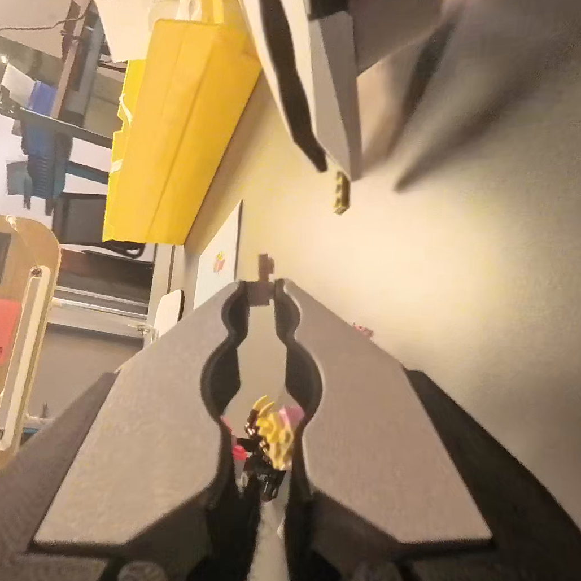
> the depth at point x=480, y=449? A rough figure will do.
3 inches
> distance from camera to point x=21, y=464? A rough figure will do.
3 inches
> Which is nearest the camera out of point x=91, y=256 and point x=308, y=377?
point x=308, y=377
> Can you estimate how far point x=91, y=256 is from point x=204, y=270? A rough figure will do.
111 inches
> Quick one: depth of point x=204, y=270? A rough figure will do.
19 inches
> Let me know the depth of point x=149, y=444. A rough figure will do.
3 inches
> What distance separates point x=524, y=65 from the camera? A rough figure will do.
6 inches
